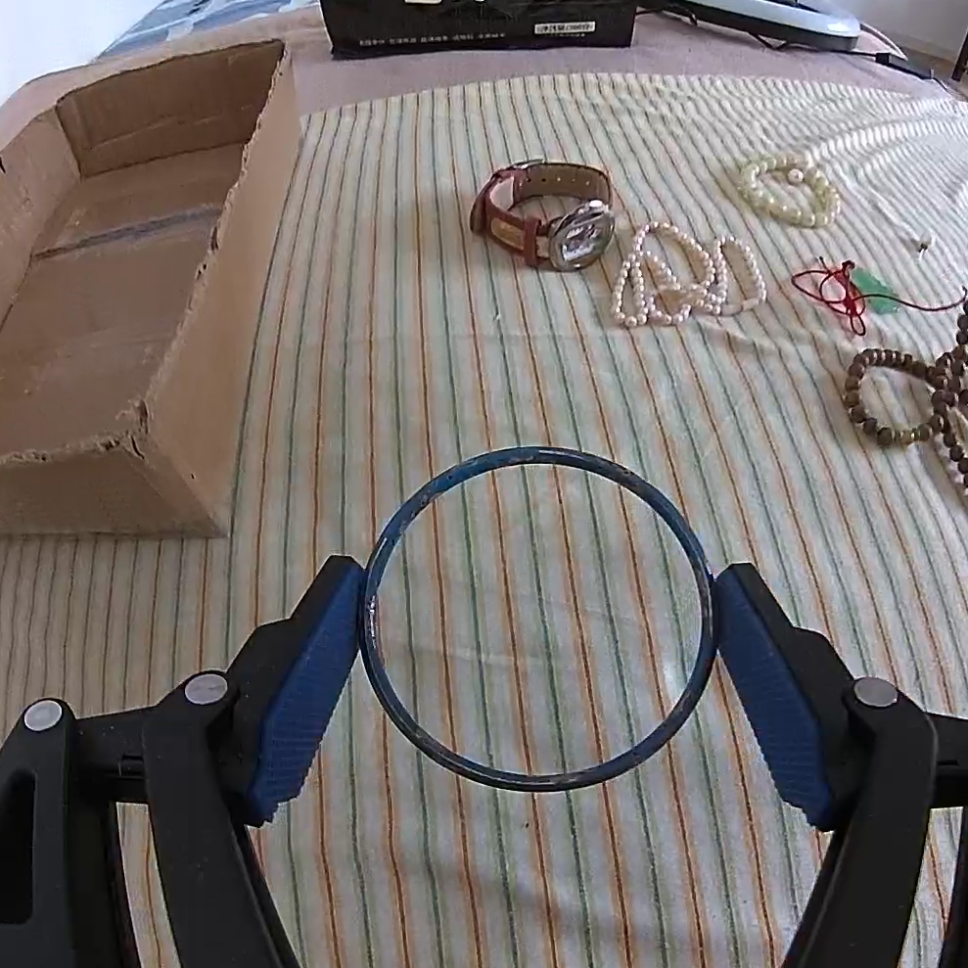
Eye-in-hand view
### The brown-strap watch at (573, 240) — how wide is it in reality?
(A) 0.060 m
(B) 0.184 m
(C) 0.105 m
A

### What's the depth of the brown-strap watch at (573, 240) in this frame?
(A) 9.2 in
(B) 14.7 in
A

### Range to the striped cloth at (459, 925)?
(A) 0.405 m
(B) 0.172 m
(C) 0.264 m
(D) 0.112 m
D

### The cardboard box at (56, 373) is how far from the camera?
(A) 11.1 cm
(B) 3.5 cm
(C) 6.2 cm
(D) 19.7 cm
D

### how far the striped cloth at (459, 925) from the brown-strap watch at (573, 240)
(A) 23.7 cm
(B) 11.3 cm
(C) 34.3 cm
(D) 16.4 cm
A

